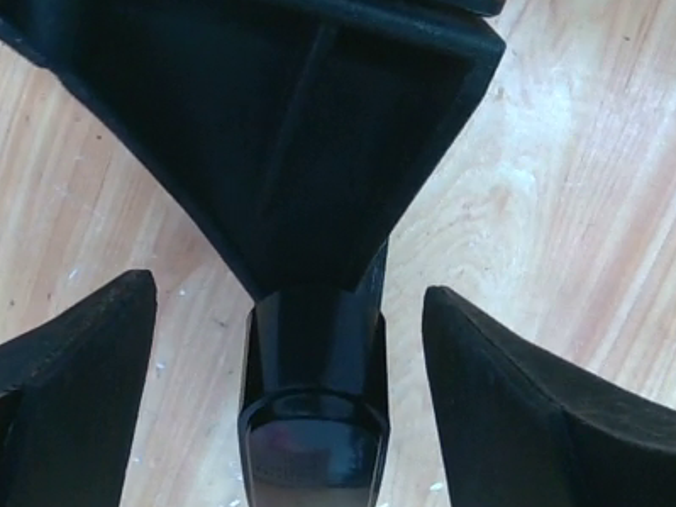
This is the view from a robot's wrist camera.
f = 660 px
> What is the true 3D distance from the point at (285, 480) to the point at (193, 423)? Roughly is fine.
Roughly 0.13 meters.
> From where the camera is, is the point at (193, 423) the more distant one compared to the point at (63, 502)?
Yes
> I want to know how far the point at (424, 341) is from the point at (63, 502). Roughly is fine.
About 0.08 meters, straight-line.
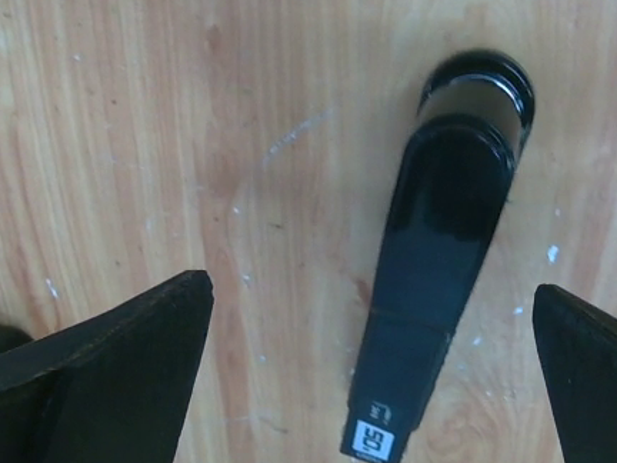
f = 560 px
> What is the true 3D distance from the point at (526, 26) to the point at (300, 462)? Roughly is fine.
Roughly 0.21 meters.
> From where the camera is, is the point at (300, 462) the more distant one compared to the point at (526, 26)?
Yes
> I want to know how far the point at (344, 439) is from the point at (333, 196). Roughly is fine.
About 0.09 meters, straight-line.
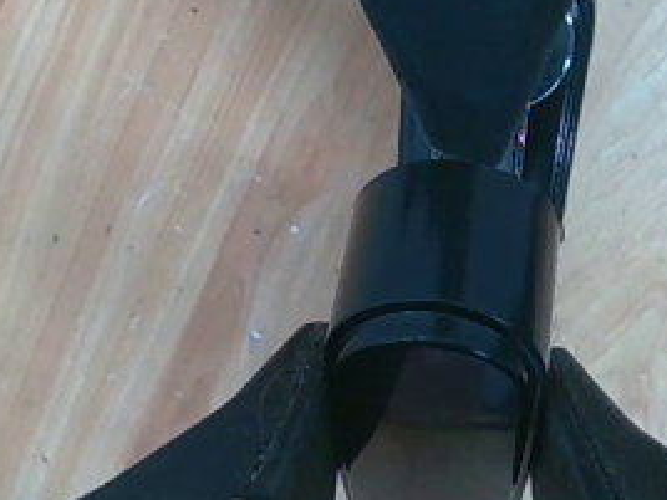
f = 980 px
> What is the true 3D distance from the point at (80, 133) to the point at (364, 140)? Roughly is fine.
Roughly 0.08 meters.
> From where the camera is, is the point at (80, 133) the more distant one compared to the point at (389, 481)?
Yes
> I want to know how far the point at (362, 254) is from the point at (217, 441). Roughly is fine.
About 0.03 meters, straight-line.
